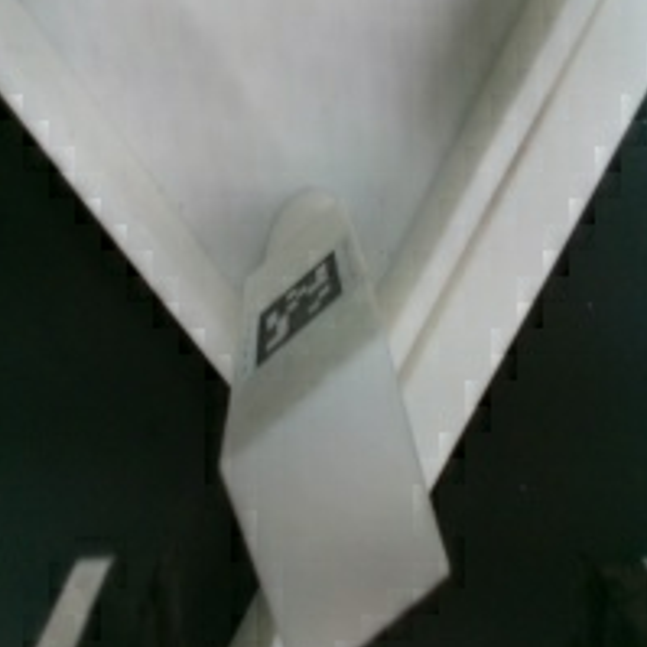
How far does the camera sit from the spot at pixel (460, 30), in inches? Format: JSON
Answer:
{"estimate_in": 6.4}
Based on this photo, what's the distance between the spot at pixel (14, 443) and the spot at pixel (573, 131), in inches? Format: JSON
Answer:
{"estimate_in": 7.4}
Give me the depth of the spot at pixel (190, 339). Answer in inches. Format: JSON
Answer:
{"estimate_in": 6.9}
From the spot at pixel (460, 30), how far is the spot at pixel (560, 427), in inches? Format: JSON
Answer:
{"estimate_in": 3.7}
Which is nearer to us in this shot, the spot at pixel (14, 443) or the spot at pixel (632, 60)? Format: JSON
Answer:
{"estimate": "spot at pixel (632, 60)"}
Work out how far the spot at pixel (632, 60) is from the spot at pixel (190, 339). Answer in inches. Format: JSON
Answer:
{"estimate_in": 5.7}
